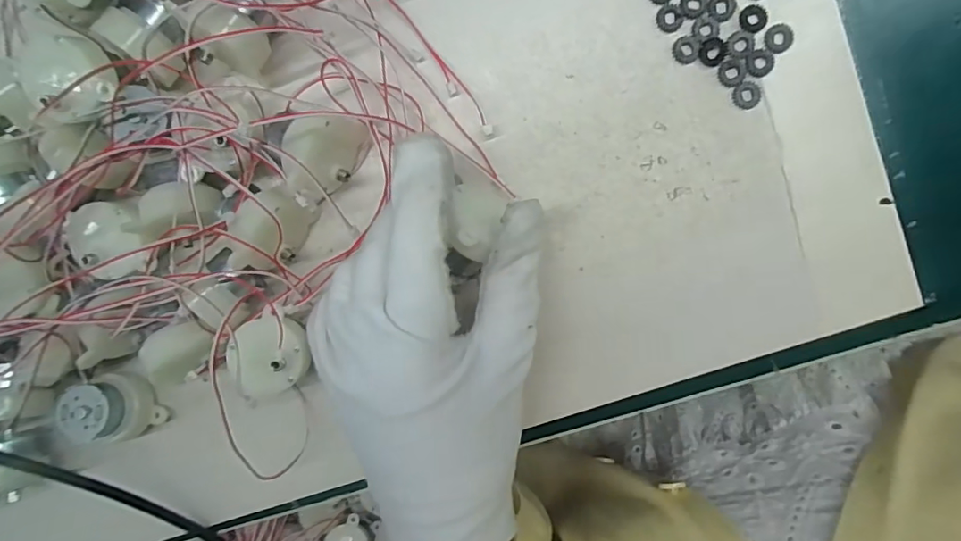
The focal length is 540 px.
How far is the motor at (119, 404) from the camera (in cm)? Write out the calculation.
Edges: (56, 427), (155, 392)
Real size ~ 4.6 cm
Apparent size = sqrt((155 - 56)**2 + (427 - 392)**2) = 105 px
Depth = focal length * real size / apparent size = 540 * 4.6 / 105 = 23.7 cm
